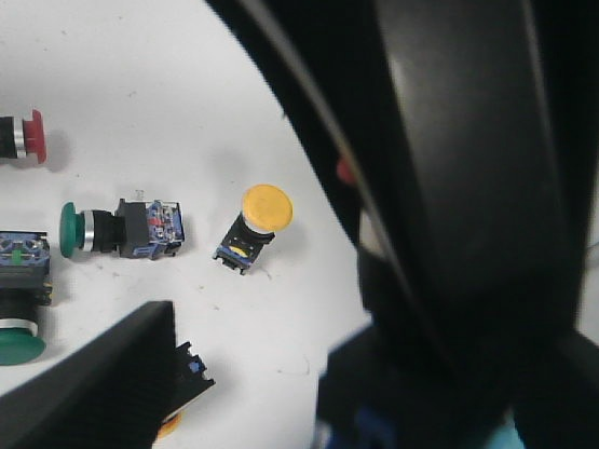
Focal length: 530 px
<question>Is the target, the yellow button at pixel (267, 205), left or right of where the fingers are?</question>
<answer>left</answer>
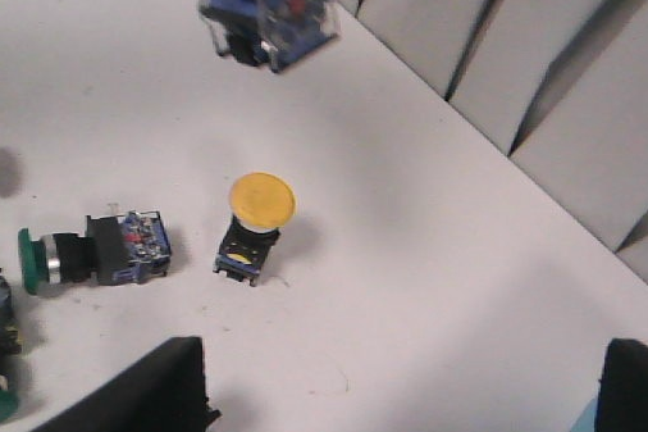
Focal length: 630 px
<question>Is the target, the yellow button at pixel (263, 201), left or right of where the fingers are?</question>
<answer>left</answer>
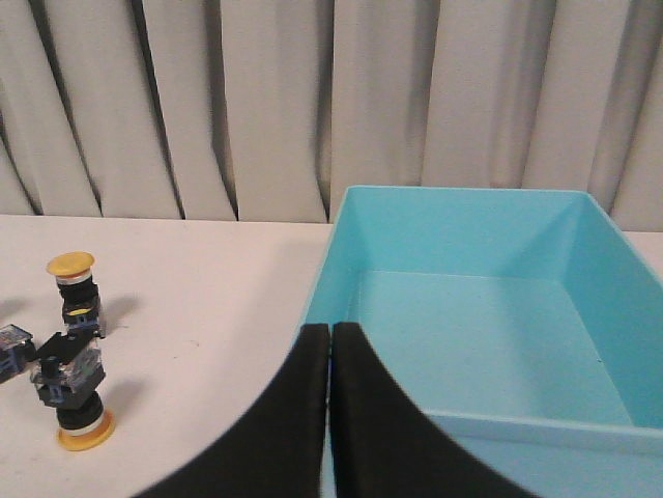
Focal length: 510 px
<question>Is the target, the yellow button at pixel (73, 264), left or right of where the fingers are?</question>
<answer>left</answer>
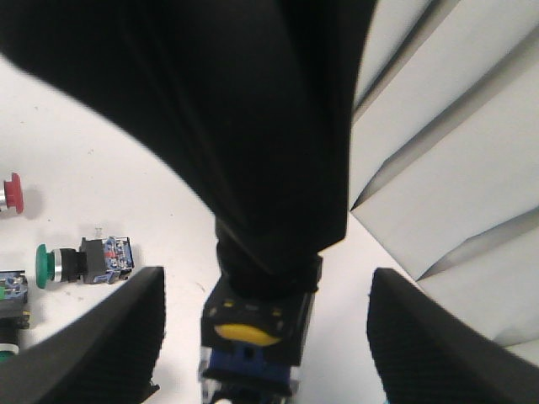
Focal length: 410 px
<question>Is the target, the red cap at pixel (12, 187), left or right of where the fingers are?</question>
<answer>left</answer>
